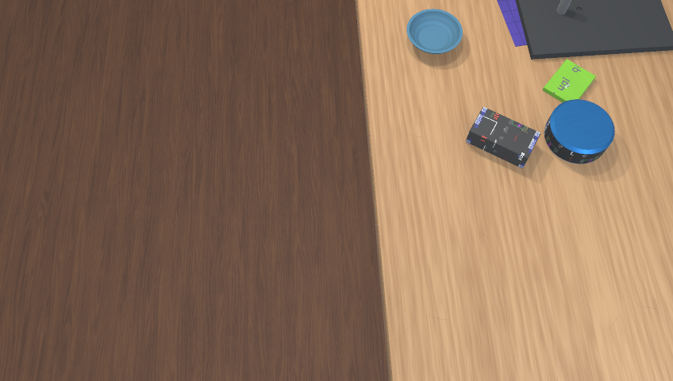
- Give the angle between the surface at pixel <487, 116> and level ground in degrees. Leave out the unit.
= 0
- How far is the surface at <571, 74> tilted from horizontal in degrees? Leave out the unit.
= 0
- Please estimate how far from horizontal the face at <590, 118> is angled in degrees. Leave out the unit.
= 0
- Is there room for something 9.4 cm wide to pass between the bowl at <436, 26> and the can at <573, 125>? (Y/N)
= Y
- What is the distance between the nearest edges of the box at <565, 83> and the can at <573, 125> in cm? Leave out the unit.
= 0.5
